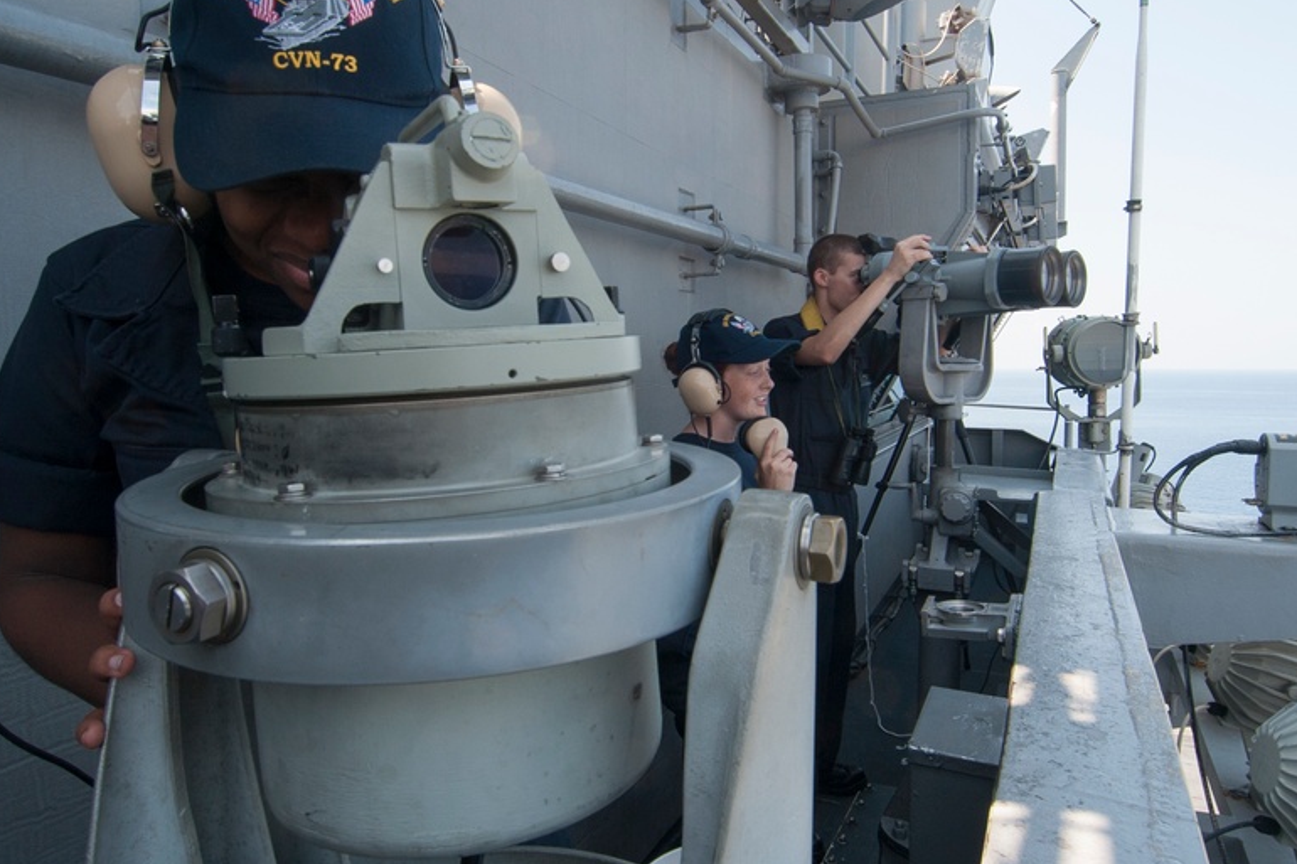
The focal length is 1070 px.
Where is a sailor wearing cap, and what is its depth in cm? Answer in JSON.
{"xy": [246, 234], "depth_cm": 88.3}
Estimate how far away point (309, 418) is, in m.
0.669
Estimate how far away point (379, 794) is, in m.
0.683
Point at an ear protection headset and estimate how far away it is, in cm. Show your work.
Location: (140, 137)
Edge pixels: (138, 26), (159, 218)
Size in the image = √((159 − 138)² + (218 − 26)²) = 193 px
True size ≈ 15.6 cm
Depth = focal length × true size ÷ size in the image = 1070 × 15.6 ÷ 193 = 86.5 cm
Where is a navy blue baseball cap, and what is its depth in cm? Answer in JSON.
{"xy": [297, 46], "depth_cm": 77.9}
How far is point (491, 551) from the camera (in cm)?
62.4
